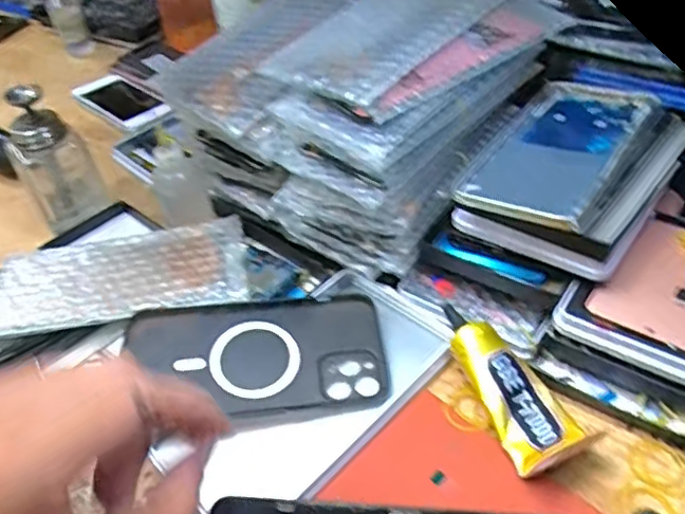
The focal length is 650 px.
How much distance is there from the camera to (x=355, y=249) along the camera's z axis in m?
0.44

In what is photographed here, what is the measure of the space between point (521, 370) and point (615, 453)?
0.07m

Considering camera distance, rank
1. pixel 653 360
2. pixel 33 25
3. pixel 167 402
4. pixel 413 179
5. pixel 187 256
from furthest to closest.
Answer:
pixel 33 25
pixel 187 256
pixel 413 179
pixel 653 360
pixel 167 402

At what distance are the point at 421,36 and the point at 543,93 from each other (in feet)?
0.38

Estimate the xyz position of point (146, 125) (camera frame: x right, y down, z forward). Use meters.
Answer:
(-0.192, -0.129, 0.634)

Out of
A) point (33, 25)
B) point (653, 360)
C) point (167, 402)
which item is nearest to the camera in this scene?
point (167, 402)

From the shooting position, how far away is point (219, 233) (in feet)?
1.58

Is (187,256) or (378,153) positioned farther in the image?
(187,256)

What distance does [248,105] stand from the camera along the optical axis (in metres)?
0.42

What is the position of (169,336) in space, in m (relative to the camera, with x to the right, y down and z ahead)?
(-0.111, 0.051, 0.415)

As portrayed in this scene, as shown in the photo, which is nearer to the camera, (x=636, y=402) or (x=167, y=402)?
(x=167, y=402)

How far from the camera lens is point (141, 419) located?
20.5 cm

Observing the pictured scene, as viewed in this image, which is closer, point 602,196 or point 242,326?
point 602,196

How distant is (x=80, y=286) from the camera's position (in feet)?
1.48

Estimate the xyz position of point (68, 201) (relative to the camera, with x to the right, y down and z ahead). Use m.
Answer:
(-0.225, -0.046, 0.530)

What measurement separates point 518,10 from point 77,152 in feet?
1.13

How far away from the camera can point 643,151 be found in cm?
40.2

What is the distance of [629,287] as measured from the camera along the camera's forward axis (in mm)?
378

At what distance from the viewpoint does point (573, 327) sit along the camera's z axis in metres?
0.37

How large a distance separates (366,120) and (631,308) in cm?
18.5

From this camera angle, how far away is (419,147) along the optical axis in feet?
1.27

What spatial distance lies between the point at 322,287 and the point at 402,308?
57mm
